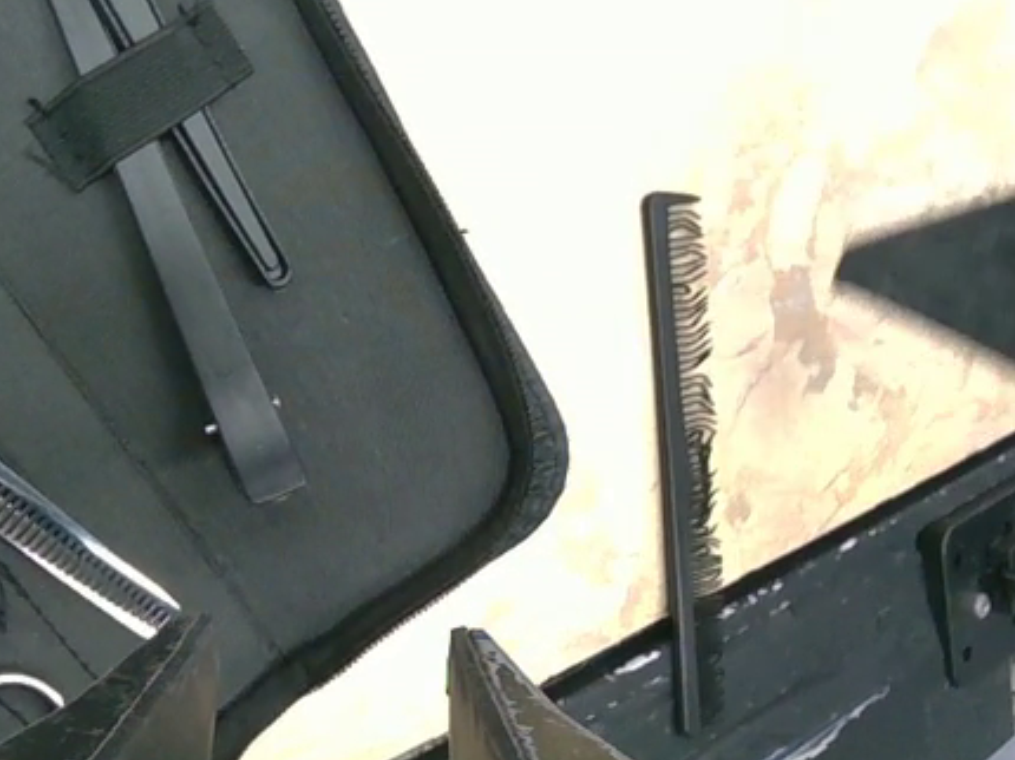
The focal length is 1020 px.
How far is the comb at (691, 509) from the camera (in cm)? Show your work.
Actual size ≈ 17.0 cm
Edges: (672, 193), (704, 723)
Size in pixels = sqrt((704 - 672)^2 + (723 - 193)^2) = 531 px
Depth = focal length * actual size / size in pixels = 1020 * 17.0 / 531 = 32.7 cm
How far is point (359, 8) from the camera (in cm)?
24.8
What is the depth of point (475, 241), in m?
0.27
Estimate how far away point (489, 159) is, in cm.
27.2
